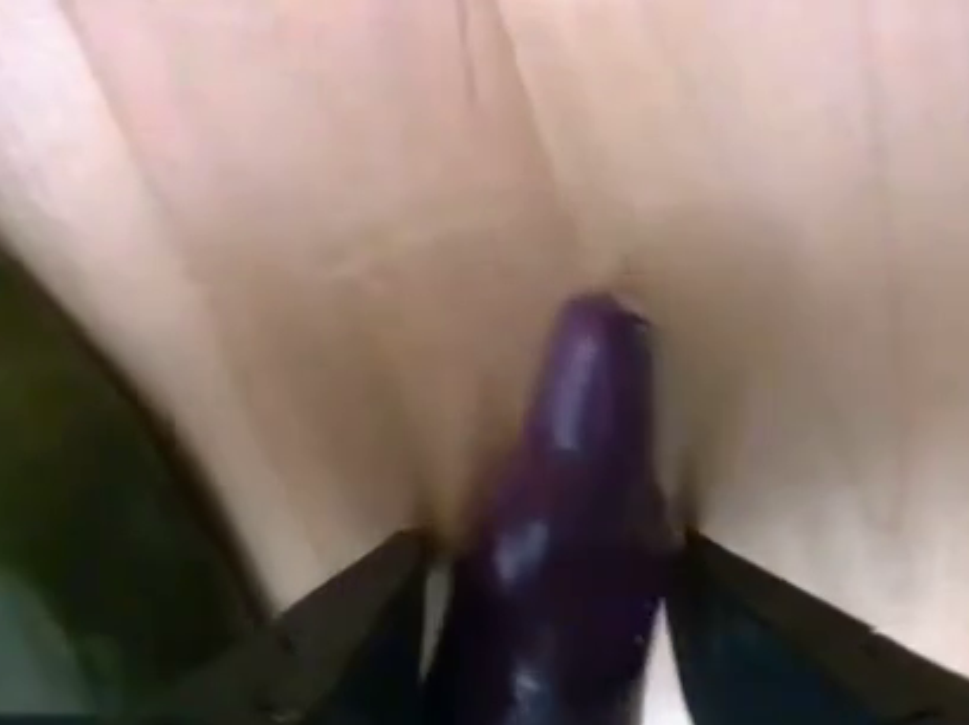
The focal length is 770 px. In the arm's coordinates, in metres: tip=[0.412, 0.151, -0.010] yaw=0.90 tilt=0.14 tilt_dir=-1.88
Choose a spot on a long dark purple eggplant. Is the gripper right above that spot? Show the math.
Long dark purple eggplant: pixel (567, 536)
Spot straight below the gripper: (556, 558)
Error right in the picture ≈ 0.001 m
Error up in the picture ≈ 0.018 m
Picture right, in the arm's axes = (cos(yaw), sin(yaw)) = (cos(0.90), sin(0.90)) = (0.622, 0.783)
Picture up, in the arm's axes = (-sin(yaw), cos(yaw)) = (-0.783, 0.622)
Move = error right · picture right + error up · picture up = 0.001 · (0.622, 0.783) + 0.018 · (-0.783, 0.622) = (-0.013, 0.012) m
Goal = tip + move = (0.412, 0.151) + (-0.013, 0.012) = (0.399, 0.163) m
Length of the move = √((-0.013)² + 0.012²) = 0.018 m
Lined up (within 0.02 m)? 0.018 < 0.02, so yes
